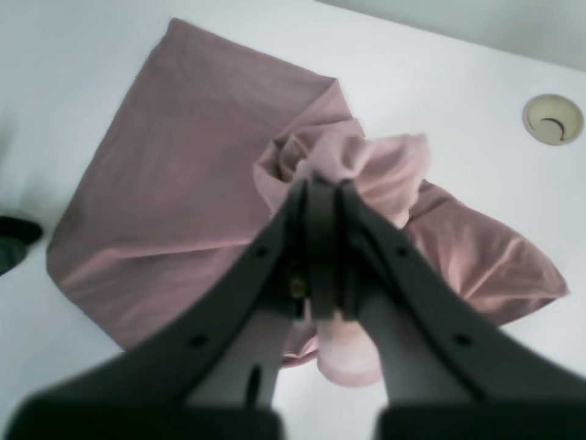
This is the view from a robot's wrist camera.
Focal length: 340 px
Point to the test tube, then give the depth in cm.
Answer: I don't see the test tube anywhere in the frame.
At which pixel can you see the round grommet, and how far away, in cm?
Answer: column 552, row 118, 35.3cm
